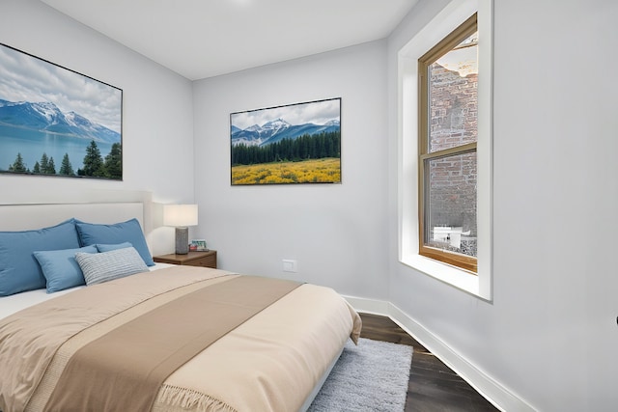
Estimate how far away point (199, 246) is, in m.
3.85
